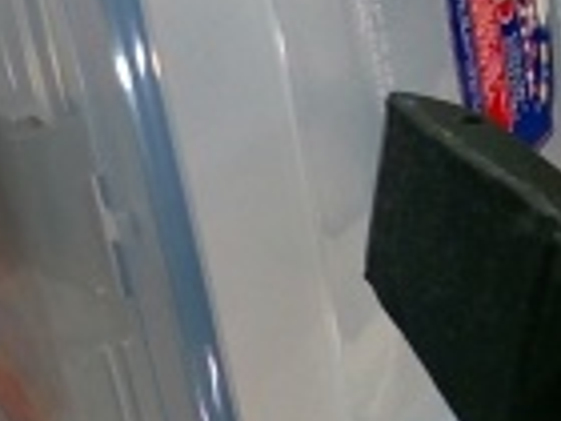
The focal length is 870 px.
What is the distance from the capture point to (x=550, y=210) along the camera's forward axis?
8.3 cm

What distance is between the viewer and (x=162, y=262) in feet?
0.293

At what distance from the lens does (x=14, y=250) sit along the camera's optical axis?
10.0 cm

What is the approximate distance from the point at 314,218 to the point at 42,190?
49mm

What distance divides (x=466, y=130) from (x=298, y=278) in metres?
0.038

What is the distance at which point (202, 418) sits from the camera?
0.308 feet

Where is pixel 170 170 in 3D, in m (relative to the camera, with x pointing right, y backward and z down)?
(-0.012, -0.089, -0.004)

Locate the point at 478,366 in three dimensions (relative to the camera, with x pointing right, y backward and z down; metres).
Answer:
(0.019, -0.092, 0.015)

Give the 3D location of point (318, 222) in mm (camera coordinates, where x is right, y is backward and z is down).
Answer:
(5, -134, 2)

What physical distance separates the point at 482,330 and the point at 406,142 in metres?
0.024

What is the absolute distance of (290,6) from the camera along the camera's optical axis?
0.127 m

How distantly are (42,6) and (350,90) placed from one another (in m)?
0.066

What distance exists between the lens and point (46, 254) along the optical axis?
9.8 cm

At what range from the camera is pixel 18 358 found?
0.355 ft

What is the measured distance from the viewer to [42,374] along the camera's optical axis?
0.106m

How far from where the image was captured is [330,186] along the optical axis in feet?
0.447
